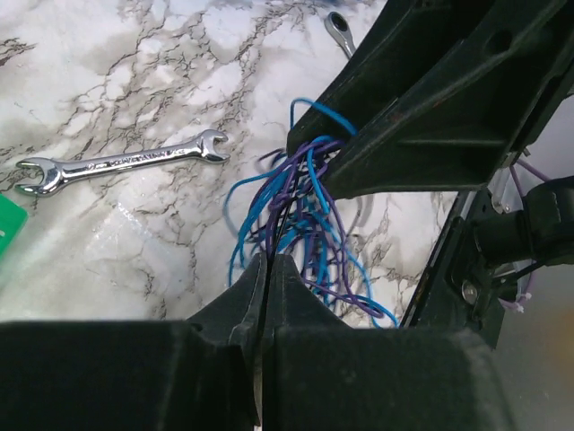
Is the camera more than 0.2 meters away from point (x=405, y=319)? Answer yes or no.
yes
